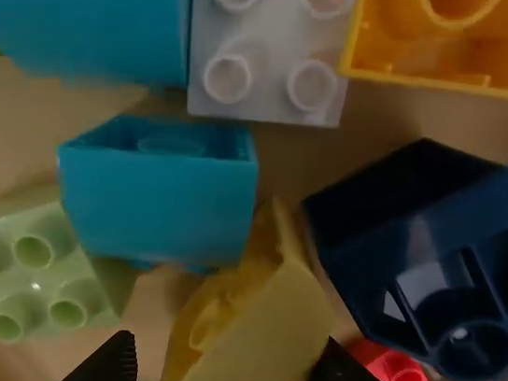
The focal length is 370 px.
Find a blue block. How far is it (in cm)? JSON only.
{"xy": [411, 232], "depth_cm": 6.6}
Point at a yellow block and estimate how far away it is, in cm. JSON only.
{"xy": [249, 334], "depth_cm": 6.6}
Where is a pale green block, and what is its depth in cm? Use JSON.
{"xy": [35, 285], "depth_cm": 8.2}
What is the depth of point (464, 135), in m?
0.09
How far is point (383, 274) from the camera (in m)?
0.07
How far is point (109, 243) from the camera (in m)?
0.07
